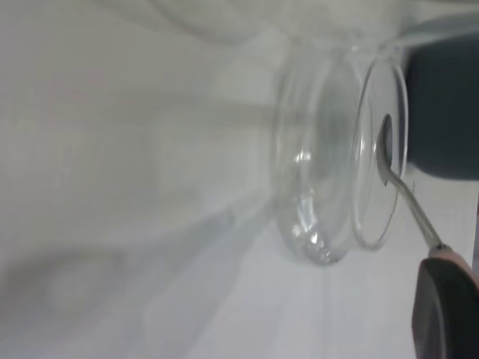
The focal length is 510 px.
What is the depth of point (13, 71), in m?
0.087
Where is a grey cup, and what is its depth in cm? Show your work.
Pixel: (471, 107)
Opposite edges: (471, 35), (471, 179)
Apparent size = 179 - 35 = 144 px
True size ≈ 8.5 cm
Depth = focal length * true size / apparent size = 510 * 8.5 / 144 = 30.1 cm
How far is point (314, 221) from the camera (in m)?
0.213
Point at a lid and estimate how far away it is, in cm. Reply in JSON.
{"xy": [375, 216], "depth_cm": 29.4}
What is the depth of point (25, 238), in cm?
9.2
